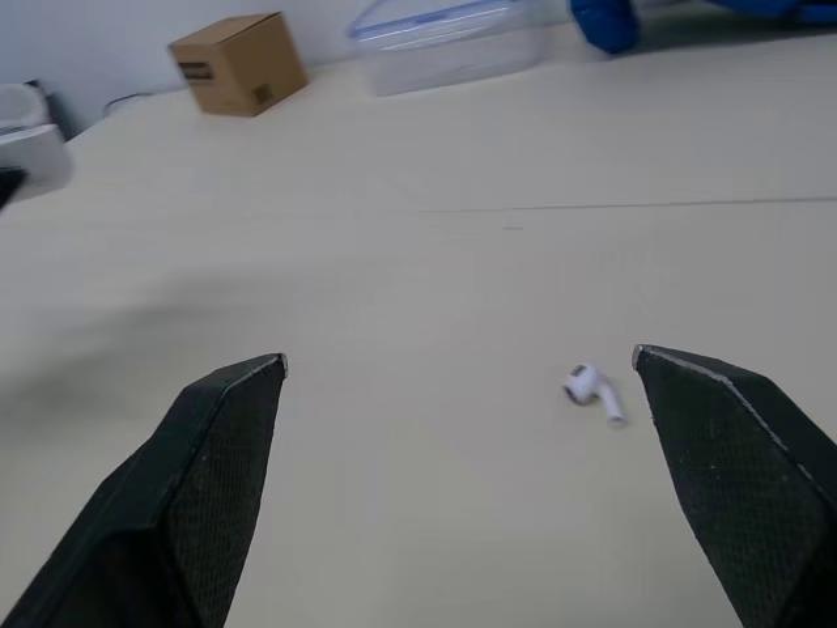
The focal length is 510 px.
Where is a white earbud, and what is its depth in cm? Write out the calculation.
Position in the image: (585, 386)
Edges: (572, 372), (623, 423)
Apparent span = sqrt((623 - 572)^2 + (423 - 372)^2) = 72 px
Real span: about 2.8 cm
Distance = focal length * real span / apparent span = 510 * 2.8 / 72 = 19.8 cm
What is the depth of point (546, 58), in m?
0.510
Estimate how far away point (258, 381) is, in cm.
8.8
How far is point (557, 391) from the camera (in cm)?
21.8
